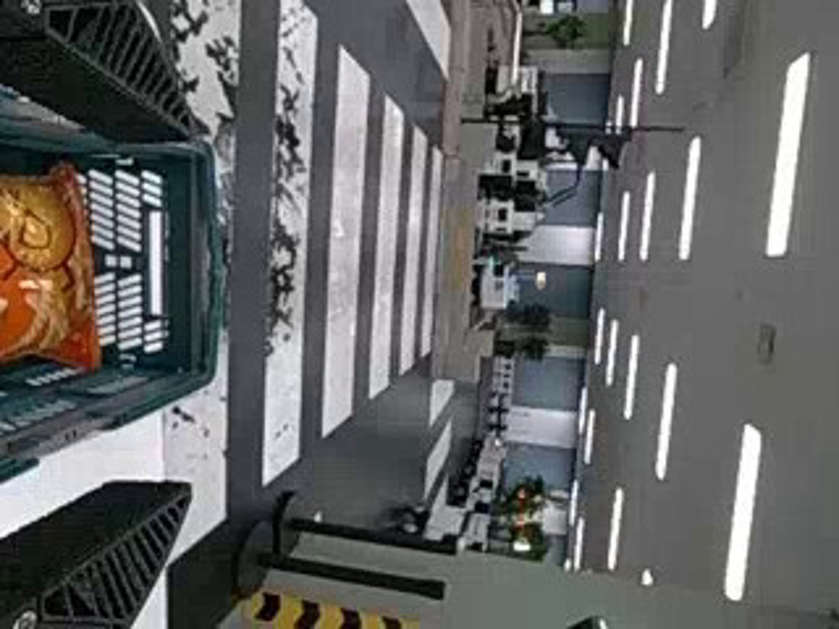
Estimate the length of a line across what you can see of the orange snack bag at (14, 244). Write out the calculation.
Physical span: about 13.0 cm
Edge pixels: (13, 177), (17, 358)
Span in the image = sqrt((17 - 13)^2 + (358 - 177)^2) = 181 px
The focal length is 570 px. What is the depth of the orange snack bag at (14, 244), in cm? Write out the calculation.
Depth = focal length * physical span / span in the image = 570 * 13.0 / 181 = 40.9 cm
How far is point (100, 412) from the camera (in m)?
0.381
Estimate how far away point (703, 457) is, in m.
4.841
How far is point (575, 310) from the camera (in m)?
15.172
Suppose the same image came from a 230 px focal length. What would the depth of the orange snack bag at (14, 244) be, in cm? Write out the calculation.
Depth = focal length * physical span / span in the image = 230 * 13.0 / 181 = 16.5 cm
